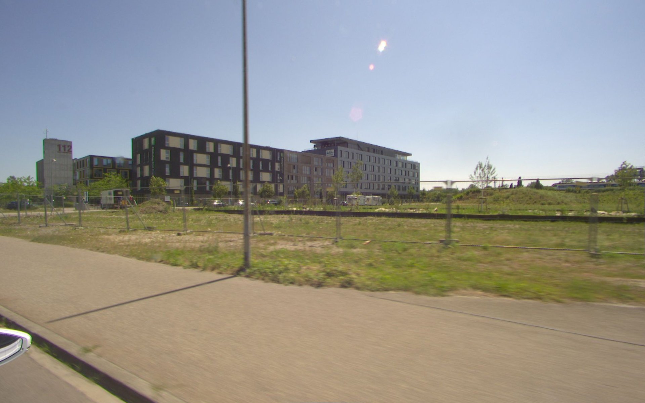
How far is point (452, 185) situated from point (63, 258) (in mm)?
10584

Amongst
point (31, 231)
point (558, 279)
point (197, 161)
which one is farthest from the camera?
point (197, 161)

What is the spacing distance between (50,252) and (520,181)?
43.9ft

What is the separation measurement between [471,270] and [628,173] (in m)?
40.3

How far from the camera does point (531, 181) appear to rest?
8944 millimetres

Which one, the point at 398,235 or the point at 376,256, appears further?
the point at 398,235

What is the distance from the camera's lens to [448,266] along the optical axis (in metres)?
6.82

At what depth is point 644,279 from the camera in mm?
6090

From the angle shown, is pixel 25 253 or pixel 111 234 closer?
pixel 25 253

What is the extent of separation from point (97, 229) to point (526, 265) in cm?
1796

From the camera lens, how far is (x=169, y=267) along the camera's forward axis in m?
7.30

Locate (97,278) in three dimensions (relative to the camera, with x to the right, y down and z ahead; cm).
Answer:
(-424, 129, 621)

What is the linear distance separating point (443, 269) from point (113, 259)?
784cm

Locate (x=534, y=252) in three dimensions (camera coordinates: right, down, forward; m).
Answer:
(5.79, 1.18, 9.04)

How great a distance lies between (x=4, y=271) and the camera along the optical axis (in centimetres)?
696

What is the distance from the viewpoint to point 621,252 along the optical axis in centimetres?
881

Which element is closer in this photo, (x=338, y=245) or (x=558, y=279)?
(x=558, y=279)

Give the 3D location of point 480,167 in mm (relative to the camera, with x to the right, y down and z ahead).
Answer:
(16039, -3938, 33489)

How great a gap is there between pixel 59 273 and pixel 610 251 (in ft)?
44.4

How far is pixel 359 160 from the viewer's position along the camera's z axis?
37.9m

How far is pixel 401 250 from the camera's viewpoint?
910 centimetres

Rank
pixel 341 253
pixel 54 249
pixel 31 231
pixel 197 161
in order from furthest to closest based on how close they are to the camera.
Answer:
pixel 197 161 → pixel 31 231 → pixel 54 249 → pixel 341 253

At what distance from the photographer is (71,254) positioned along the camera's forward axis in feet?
29.6
